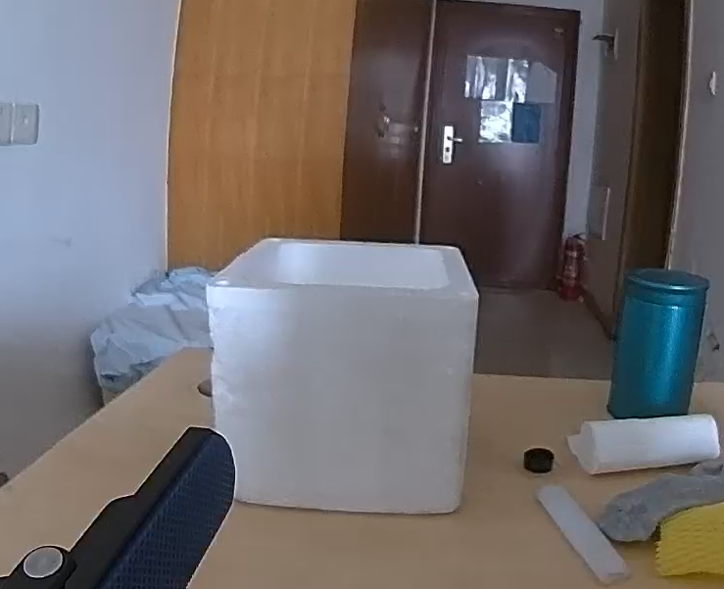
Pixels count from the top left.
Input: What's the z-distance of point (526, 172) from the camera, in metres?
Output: Depth: 4.023 metres.
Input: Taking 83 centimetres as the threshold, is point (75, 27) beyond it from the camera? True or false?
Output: True
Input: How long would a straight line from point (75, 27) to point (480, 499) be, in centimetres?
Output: I get 138.6 centimetres.
